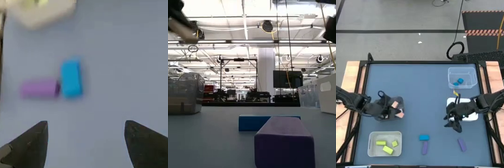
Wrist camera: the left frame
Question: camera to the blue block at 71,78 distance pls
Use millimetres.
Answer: Roughly 289 millimetres.

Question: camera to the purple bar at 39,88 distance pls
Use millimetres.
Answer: Roughly 313 millimetres.

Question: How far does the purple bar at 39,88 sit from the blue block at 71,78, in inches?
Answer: They're about 2.4 inches apart.

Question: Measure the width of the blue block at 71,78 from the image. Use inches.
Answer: Maybe 1.3 inches.

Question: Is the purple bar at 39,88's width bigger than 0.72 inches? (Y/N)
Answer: Y.

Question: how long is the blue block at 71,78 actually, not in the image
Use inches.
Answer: Maybe 2.4 inches.

